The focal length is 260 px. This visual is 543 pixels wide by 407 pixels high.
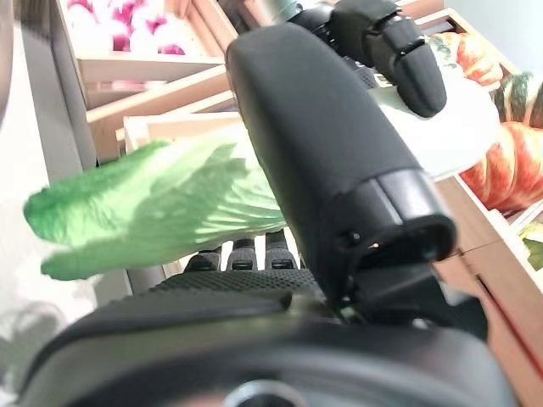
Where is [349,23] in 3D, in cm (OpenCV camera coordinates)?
(6.2, -13.5, 19.9)

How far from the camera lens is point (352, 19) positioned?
0.19m

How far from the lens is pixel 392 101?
17.0cm

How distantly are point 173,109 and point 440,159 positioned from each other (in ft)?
1.74

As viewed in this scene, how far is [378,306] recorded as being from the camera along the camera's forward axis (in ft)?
0.19

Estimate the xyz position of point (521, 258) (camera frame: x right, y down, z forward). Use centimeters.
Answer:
(35.5, 8.4, 35.9)

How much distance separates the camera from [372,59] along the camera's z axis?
7.40 inches

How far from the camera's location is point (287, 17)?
228 mm

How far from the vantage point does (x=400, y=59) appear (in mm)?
161

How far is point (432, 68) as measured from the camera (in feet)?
0.53

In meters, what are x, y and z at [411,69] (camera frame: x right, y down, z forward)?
(0.088, -0.080, 0.159)

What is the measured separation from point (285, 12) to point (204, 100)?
37.5cm

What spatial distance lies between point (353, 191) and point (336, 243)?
12 mm

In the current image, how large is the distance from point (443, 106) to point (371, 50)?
2.52 inches

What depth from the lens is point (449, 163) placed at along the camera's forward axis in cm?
17.5

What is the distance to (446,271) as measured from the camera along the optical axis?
1.451 ft

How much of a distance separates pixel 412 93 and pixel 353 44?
0.08 meters
